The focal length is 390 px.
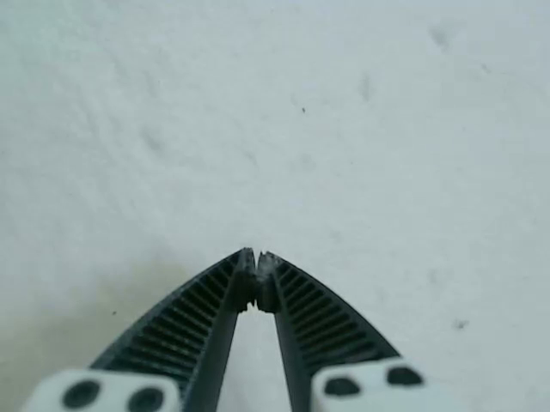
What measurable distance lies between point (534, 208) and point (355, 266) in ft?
0.435

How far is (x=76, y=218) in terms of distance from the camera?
20.1cm

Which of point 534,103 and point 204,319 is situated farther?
point 534,103

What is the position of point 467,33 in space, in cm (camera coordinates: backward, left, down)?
(-27.7, -14.0, -11.8)

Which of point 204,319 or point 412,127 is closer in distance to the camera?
point 204,319

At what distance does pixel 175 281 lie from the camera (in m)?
0.203

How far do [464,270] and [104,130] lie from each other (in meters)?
0.224

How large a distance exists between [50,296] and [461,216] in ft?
0.772

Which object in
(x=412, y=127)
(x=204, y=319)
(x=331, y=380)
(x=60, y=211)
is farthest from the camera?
(x=412, y=127)

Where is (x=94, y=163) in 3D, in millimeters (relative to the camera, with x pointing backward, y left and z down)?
(-209, 93, -20)

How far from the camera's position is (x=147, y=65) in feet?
0.745

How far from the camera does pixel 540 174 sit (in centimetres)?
26.2

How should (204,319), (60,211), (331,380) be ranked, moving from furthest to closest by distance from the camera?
(60,211) > (204,319) > (331,380)

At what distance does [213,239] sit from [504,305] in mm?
180

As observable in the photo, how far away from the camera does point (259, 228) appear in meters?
0.218

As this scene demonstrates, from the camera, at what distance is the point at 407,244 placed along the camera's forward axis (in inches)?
9.16

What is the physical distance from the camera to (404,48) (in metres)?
0.264

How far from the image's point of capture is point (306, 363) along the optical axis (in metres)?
0.086

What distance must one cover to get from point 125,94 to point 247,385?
0.171 metres

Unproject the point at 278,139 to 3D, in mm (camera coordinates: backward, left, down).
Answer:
(-232, -5, -36)

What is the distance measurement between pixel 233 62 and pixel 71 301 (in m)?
0.160

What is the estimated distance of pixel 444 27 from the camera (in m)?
0.275
